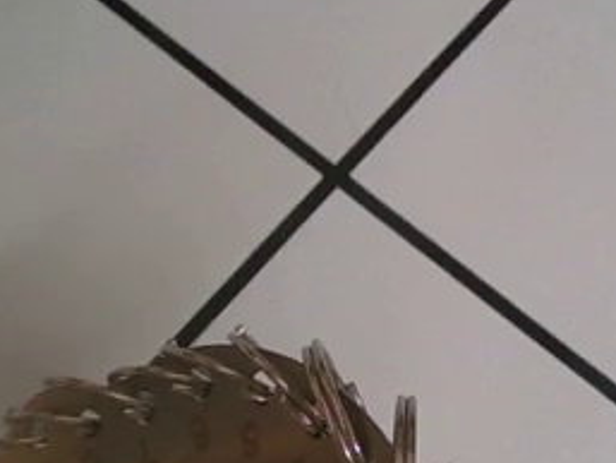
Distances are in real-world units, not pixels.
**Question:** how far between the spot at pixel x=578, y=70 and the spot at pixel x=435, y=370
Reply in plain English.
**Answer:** They're about 82 mm apart.

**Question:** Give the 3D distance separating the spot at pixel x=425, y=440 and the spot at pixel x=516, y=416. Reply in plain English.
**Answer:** Straight line: 20 mm.

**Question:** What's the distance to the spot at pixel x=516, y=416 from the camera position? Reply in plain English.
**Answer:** It's 191 mm away.

